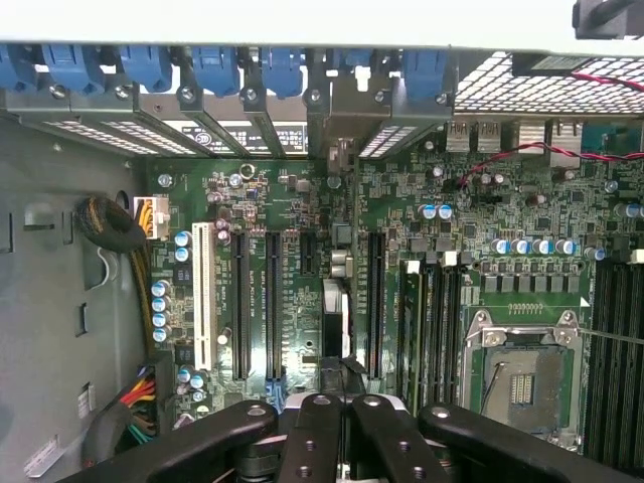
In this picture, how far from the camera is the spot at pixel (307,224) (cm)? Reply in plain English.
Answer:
Along the camera's viewing axis, the spot at pixel (307,224) is 23.9 cm out.
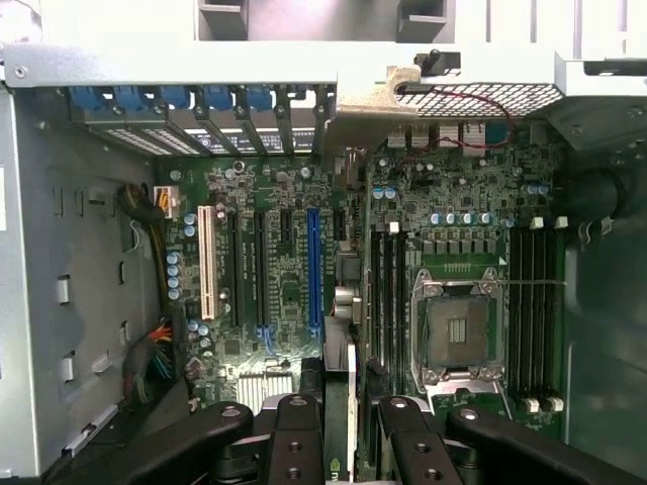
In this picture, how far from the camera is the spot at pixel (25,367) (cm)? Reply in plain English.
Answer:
Along the camera's viewing axis, the spot at pixel (25,367) is 16.6 cm out.
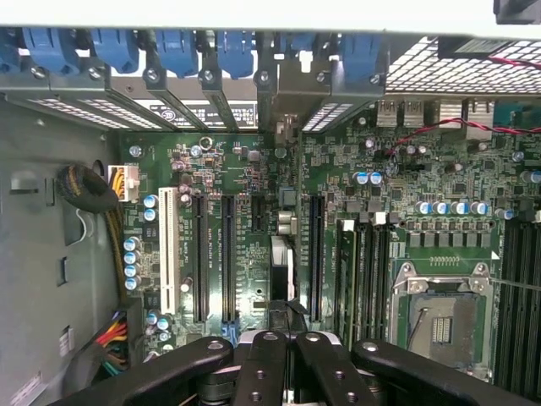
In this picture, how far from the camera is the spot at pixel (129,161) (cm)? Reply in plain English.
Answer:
Along the camera's viewing axis, the spot at pixel (129,161) is 22.9 cm out.
